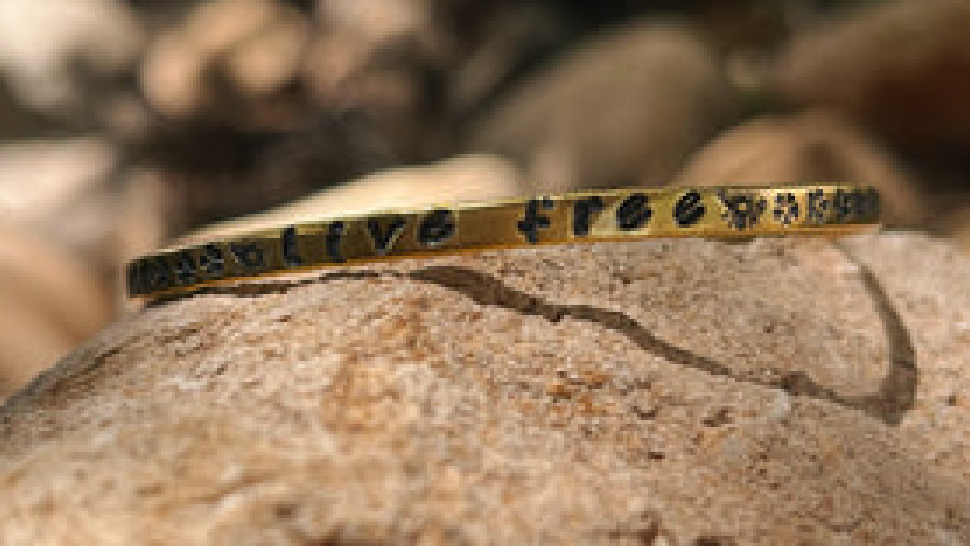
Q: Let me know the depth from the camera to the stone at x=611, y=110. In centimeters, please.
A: approx. 72.6 cm
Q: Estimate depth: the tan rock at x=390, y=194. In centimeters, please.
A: approx. 57.5 cm
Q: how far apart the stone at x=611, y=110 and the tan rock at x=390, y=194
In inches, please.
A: approx. 6.7 in
